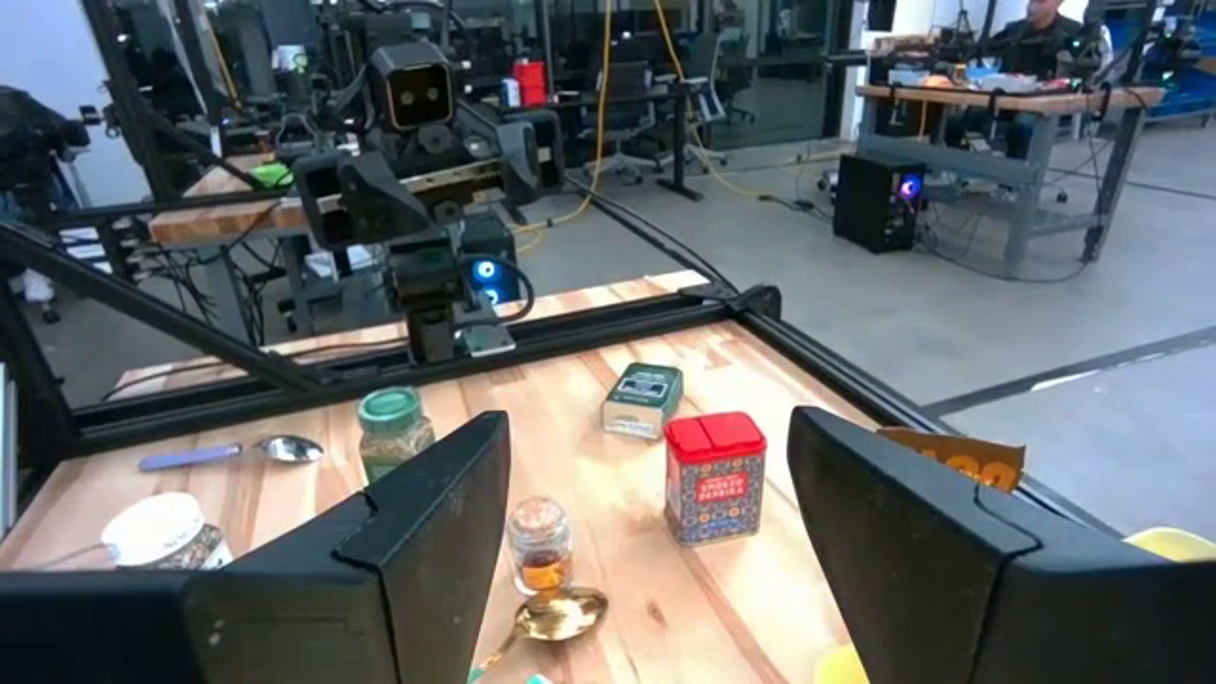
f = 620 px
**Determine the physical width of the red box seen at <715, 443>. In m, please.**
0.066 m

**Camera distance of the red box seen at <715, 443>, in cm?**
41.9 cm

